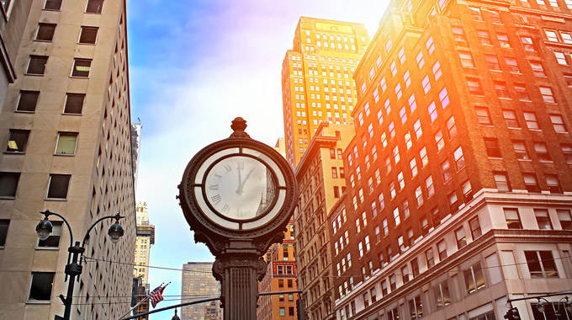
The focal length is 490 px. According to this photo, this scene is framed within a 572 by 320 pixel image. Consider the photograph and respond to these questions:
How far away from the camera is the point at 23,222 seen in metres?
33.3

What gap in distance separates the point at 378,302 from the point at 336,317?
15.7m

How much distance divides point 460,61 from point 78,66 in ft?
107

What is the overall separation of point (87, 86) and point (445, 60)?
1201 inches

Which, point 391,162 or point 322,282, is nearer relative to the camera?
point 391,162

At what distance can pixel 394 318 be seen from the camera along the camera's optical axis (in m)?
49.8

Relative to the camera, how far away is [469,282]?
124 ft

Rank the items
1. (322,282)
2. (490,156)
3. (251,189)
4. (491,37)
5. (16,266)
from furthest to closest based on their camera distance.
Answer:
(322,282)
(491,37)
(490,156)
(16,266)
(251,189)

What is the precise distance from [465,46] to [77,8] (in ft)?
114

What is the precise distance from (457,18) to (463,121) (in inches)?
484

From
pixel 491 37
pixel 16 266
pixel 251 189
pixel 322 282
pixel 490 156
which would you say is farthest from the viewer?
pixel 322 282

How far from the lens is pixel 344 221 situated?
6769 centimetres

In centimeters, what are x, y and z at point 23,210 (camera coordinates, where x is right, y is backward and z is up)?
(-1801, -3359, -349)

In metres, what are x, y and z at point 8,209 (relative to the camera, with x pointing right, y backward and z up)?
(-18.99, -33.59, -3.37)

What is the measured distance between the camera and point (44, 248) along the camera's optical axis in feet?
107

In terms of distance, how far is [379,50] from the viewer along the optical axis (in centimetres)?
6106

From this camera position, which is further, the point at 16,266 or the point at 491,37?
the point at 491,37

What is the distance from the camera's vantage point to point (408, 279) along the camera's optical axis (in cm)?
4750

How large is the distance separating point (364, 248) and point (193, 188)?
184ft

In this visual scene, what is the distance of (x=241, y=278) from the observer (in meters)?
4.66

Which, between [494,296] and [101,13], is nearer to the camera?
[494,296]

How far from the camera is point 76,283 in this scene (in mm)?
33344

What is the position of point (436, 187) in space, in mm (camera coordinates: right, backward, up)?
(13267, -43094, -2402)
